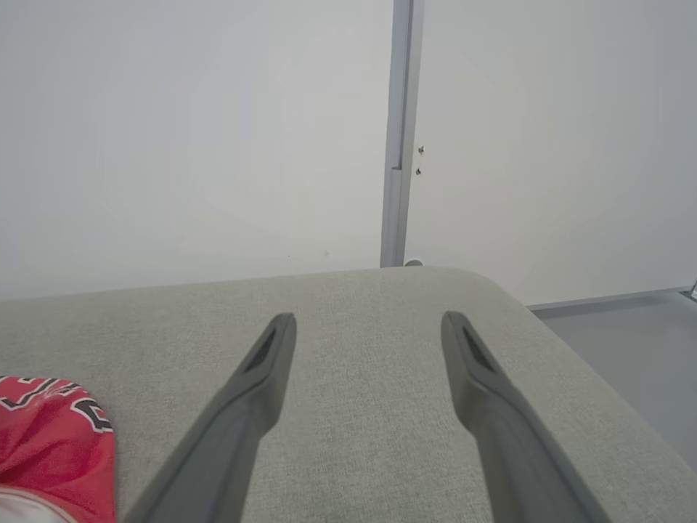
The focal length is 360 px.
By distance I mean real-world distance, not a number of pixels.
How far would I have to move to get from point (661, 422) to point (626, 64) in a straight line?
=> Around 81.2cm.
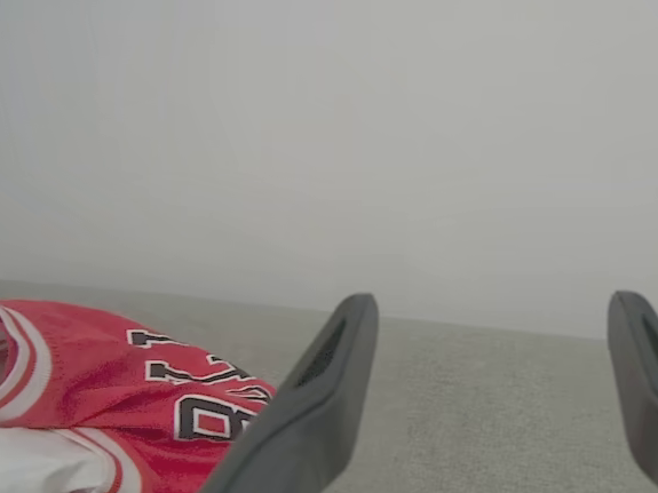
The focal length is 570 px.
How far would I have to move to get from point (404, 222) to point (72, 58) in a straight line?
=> Around 40.3cm.
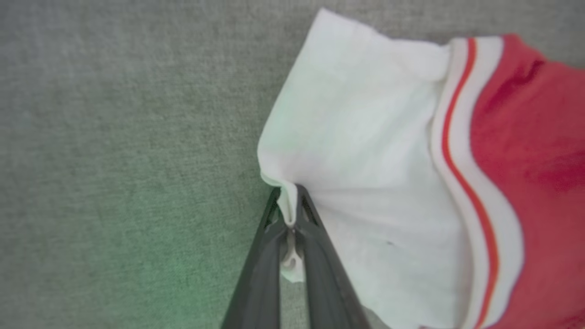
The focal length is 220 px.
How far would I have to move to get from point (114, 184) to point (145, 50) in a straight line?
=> Around 4.7cm.
